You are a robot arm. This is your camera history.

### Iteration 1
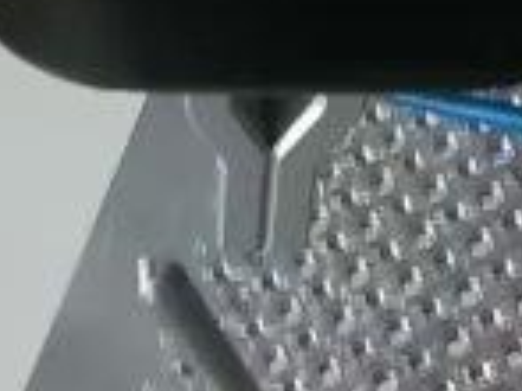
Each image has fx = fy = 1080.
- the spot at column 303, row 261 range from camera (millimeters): 407
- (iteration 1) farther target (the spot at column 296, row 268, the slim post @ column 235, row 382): spot at column 296, row 268
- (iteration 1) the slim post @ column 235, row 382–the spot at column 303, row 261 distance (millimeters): 132

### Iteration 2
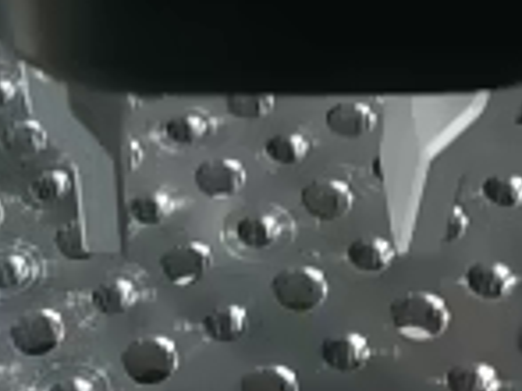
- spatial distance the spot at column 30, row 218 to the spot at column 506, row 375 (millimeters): 87
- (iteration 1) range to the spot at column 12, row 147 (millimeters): 1519

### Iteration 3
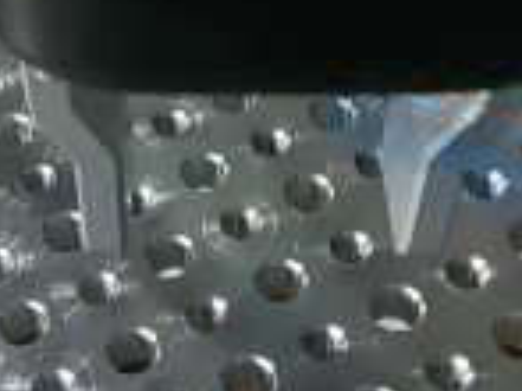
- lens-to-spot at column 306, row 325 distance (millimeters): 182
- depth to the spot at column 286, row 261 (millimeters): 189

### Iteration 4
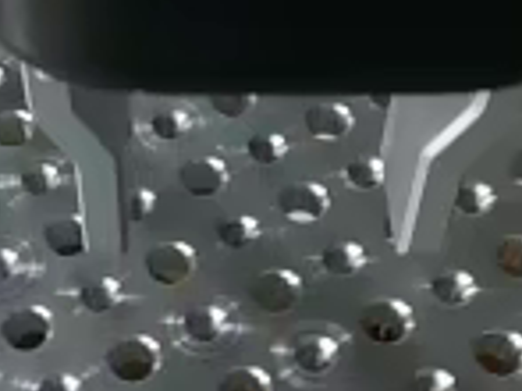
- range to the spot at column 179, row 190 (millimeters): 207

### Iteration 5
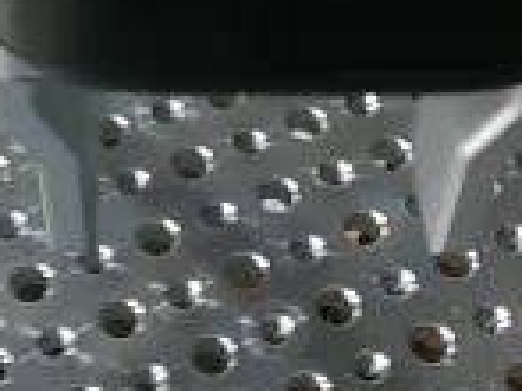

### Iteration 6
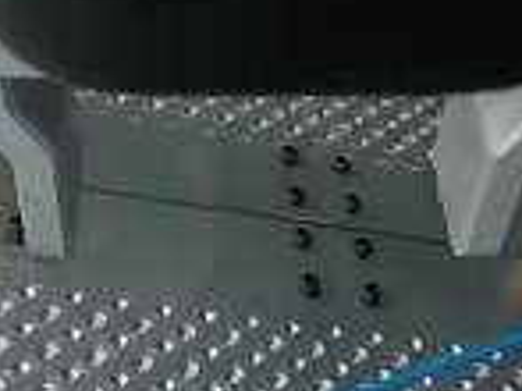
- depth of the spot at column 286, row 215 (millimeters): 539
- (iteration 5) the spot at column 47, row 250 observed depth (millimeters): 224
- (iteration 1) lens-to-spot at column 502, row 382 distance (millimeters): 365
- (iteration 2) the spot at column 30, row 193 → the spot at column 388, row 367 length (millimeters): 73
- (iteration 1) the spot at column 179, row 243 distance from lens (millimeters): 422
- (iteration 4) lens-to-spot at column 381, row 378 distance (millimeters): 187
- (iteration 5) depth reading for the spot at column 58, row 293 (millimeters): 221
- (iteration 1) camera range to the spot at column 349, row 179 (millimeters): 419
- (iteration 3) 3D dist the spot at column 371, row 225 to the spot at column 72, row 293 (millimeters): 54
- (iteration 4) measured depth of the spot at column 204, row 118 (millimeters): 216
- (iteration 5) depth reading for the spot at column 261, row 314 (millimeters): 223
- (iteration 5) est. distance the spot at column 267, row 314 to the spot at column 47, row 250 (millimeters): 48
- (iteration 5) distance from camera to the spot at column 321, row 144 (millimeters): 244
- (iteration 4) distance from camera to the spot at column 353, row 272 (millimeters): 200
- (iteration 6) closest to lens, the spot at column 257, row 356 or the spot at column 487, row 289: spot at column 257, row 356
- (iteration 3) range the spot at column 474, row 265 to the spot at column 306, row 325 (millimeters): 31
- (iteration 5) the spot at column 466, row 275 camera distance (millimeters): 233
